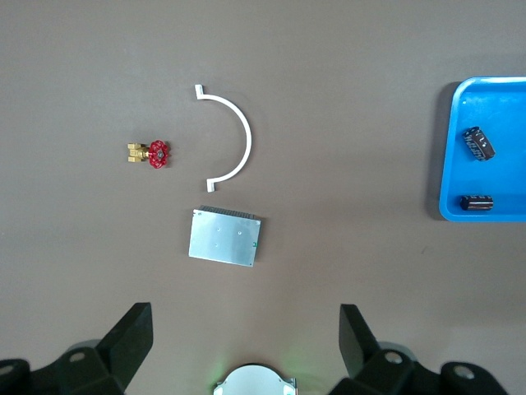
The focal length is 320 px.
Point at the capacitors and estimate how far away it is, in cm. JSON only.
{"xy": [477, 143], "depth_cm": 57.5}
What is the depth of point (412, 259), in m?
0.663
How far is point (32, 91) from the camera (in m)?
0.596
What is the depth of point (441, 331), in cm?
70.3
